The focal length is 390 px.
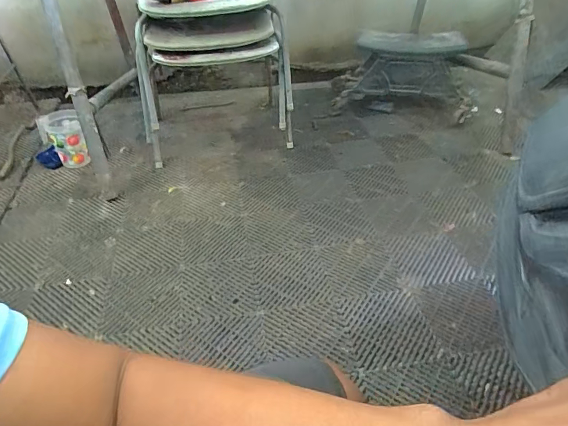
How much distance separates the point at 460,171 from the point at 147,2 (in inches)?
48.59

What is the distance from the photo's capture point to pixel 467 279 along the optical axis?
43.18 inches

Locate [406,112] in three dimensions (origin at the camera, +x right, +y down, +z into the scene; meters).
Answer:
(0.569, -0.470, 1.857)

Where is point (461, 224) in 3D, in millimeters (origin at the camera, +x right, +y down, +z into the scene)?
(571, 37, 1287)

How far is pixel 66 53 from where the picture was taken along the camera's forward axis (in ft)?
3.901

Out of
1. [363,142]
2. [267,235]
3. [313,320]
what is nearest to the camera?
[313,320]

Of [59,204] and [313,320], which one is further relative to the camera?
[59,204]

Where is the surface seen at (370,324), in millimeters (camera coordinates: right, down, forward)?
(219, 281, 1009)

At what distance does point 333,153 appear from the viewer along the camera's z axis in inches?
64.57

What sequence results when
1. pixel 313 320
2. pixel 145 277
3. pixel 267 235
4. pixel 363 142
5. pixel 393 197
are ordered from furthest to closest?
1. pixel 363 142
2. pixel 393 197
3. pixel 267 235
4. pixel 145 277
5. pixel 313 320

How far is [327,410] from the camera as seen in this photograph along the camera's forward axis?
0.231 meters

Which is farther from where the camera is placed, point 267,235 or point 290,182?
point 290,182

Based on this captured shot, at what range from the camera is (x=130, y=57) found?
210.0 cm

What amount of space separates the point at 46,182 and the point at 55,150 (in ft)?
0.423

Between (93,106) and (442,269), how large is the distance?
123.8 cm

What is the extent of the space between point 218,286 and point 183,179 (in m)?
0.561

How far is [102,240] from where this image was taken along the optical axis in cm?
122.4

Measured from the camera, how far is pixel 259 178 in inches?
58.76

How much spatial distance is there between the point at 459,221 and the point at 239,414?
47.71 inches

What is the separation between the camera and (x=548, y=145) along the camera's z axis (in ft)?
1.756

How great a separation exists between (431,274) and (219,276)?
1.940 ft

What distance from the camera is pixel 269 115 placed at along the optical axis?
1859 mm

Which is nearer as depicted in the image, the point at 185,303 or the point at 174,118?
the point at 185,303
